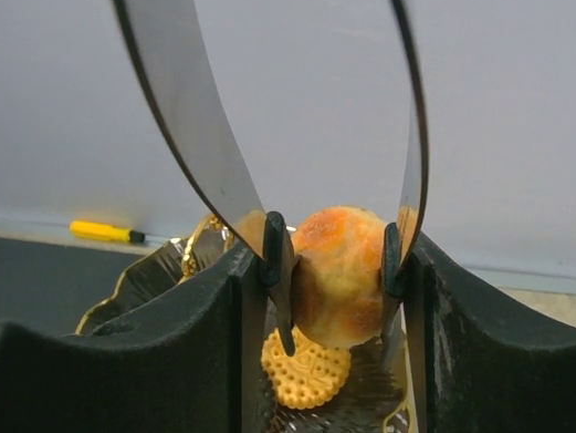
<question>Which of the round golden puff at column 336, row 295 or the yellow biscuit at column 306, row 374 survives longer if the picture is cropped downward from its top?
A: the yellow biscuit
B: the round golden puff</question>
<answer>A</answer>
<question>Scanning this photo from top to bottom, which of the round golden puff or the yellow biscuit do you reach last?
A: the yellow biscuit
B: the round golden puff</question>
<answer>A</answer>
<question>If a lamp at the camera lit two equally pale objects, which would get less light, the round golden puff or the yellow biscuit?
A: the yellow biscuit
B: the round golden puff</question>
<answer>A</answer>
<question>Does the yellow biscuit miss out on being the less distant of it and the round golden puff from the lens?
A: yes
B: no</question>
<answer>A</answer>
